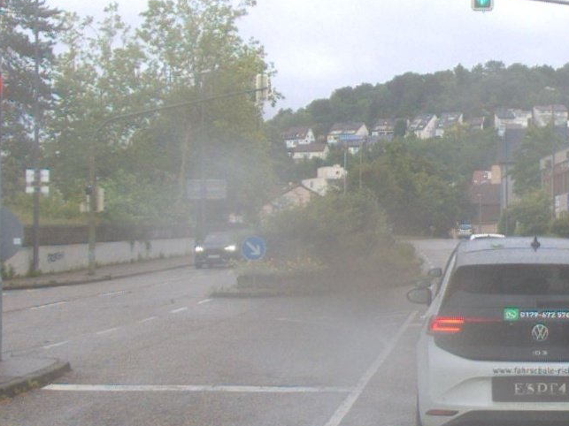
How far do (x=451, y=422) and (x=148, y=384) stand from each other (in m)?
6.50

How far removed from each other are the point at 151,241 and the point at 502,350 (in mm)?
60336

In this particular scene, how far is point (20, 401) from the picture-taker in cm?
1407

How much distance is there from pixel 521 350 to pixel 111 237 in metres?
53.8

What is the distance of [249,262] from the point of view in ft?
122

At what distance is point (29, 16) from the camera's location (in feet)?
271

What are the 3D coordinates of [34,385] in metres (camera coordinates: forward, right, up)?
(15.02, -2.48, -1.67)

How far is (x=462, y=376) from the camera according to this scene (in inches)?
379

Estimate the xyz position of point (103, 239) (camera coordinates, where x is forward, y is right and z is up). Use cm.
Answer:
(6114, -739, -109)

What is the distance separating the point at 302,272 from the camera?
36.6 meters

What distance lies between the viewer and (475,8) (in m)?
29.0

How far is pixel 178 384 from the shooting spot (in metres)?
15.8

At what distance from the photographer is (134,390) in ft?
49.6

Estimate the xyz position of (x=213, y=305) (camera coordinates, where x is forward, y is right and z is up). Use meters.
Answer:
(32.01, -1.51, -1.94)

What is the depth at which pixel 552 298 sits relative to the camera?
9690 millimetres
